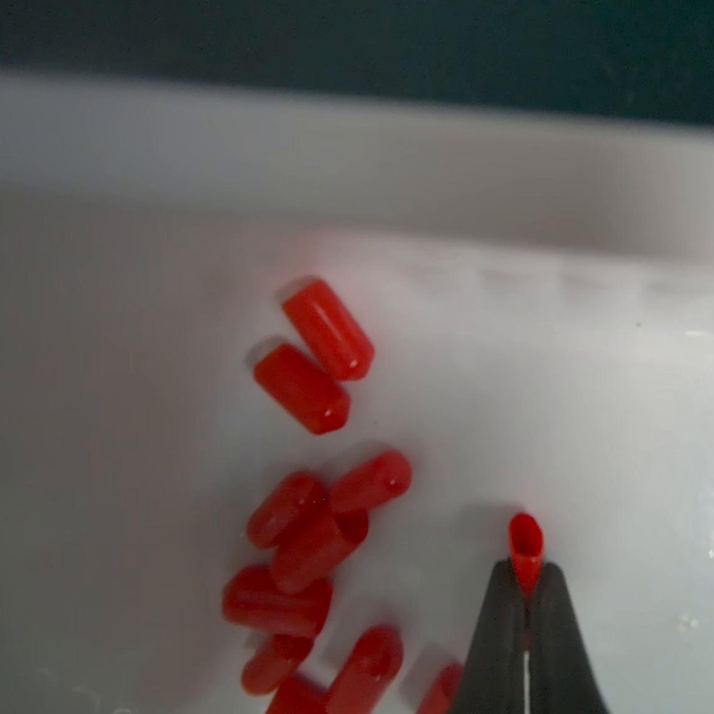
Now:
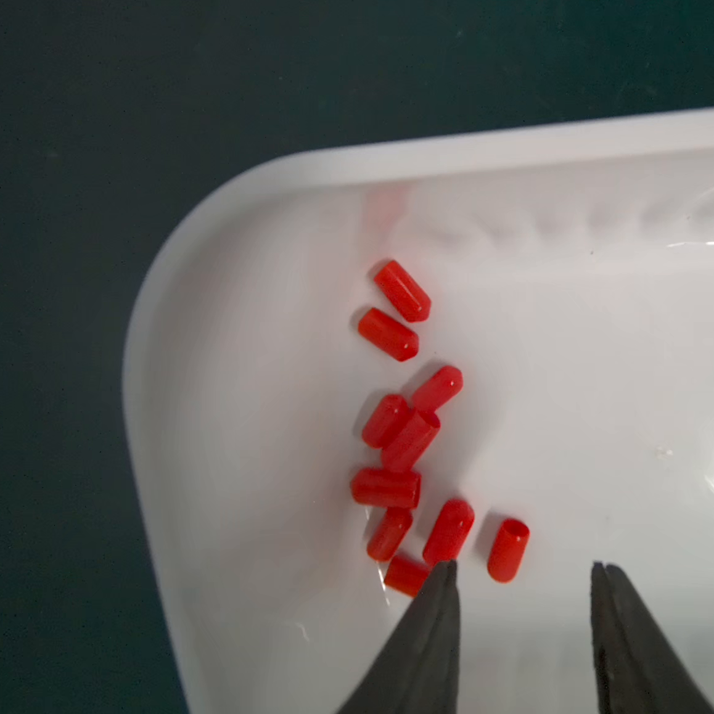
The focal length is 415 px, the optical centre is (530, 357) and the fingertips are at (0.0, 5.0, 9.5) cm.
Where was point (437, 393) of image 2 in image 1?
[370, 488]
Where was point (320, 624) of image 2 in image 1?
out of view
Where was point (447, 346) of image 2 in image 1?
[397, 418]
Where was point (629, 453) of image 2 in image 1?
[642, 616]
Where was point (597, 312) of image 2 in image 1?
[636, 415]
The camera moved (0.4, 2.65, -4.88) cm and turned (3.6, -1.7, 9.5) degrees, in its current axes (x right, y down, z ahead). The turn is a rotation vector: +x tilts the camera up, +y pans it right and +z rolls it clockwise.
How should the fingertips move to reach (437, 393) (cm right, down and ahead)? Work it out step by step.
Match in image 1: (370, 488)
Lens distortion: small
Corrected for the turn = (370, 488) rotated by (-3.6, 1.7, -9.5) degrees = (406, 540)
Shift in y = 540 − 393 = 147 px
Pixels from centre = 540 − 357 = 183 px
Depth = (focal length × move down − pixels from centre × move ahead) ÷ shift = (415 × 2.65 − 183 × (-4.88)) ÷ 147 = (1099.75 − (-893.04)) ÷ 147 = 1992.79 ÷ 147 = 13.6 cm
Right of the camera = (x − centre x) × depth ÷ focal length = (437 − 530) × 13.6 ÷ 415 = -3.0 cm
Down from the camera = (y − centre y) × depth ÷ focal length = (393 − 357) × 13.6 ÷ 415 = 1.2 cm
From the fingertips = (right, down, depth) − fingertips = (-3.0, 1.2, 13.6) − (0.0, 5.0, 9.5) = (-3.0, -3.8, 4.1) cm
Would the fingertips close on that exact spot? no
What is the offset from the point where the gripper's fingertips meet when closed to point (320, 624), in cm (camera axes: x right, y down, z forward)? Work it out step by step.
Match in image 1: out of view, so can't triangulate
Estimated depth ≈ 13.2 cm
Right of the camera ≈ -6.7 cm
Down from the camera ≈ 8.0 cm
From the fingertips = (right, down, depth) − fingertips = (-6.7, 8.0, 13.2) − (0.0, 5.0, 9.5) = (-6.7, 3.0, 3.7) cm
Would the fingertips close on that exact spot? no
